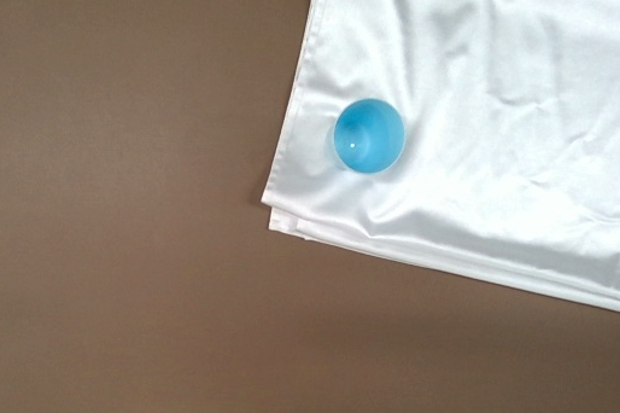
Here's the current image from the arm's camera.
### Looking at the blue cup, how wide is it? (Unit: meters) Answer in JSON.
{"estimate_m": 0.074}

